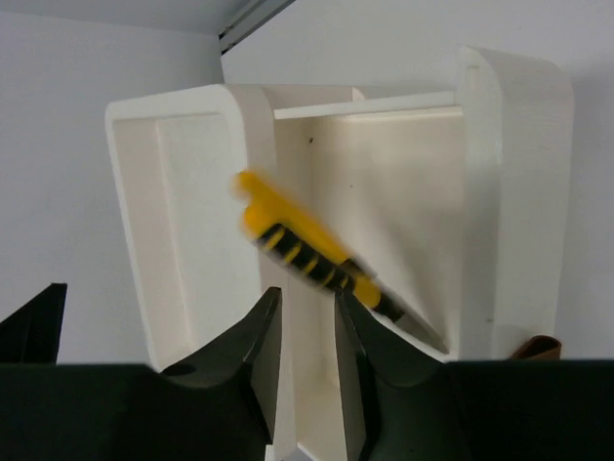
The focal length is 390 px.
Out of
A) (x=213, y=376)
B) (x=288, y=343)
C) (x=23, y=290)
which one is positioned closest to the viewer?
(x=213, y=376)

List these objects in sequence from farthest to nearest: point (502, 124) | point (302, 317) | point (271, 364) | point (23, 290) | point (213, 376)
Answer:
1. point (23, 290)
2. point (302, 317)
3. point (502, 124)
4. point (271, 364)
5. point (213, 376)

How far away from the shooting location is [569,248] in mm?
308

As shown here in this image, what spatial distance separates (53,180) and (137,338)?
0.332 m

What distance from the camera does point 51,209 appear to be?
668 millimetres

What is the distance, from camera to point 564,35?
0.924 ft

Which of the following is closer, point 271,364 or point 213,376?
point 213,376

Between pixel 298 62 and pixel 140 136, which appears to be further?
pixel 298 62

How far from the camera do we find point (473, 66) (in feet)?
0.420

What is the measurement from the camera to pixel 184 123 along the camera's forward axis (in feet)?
0.928

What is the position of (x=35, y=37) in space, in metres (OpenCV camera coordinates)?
(-0.448, -0.319, 0.643)

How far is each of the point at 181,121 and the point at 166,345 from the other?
0.711 ft

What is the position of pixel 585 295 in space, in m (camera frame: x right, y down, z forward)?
(0.228, 0.053, 0.306)

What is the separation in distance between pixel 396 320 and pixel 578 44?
9.64 inches

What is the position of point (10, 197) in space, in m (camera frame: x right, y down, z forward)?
(-0.485, -0.053, 0.633)

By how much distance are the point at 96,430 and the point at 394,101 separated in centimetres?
15.6

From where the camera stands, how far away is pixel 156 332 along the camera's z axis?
37.0cm

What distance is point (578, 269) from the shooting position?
0.306m

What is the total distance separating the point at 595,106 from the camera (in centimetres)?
27.5

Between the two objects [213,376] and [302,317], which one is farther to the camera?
[302,317]

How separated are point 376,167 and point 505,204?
0.126 metres

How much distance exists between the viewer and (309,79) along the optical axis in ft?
1.721

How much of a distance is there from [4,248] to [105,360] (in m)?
0.265
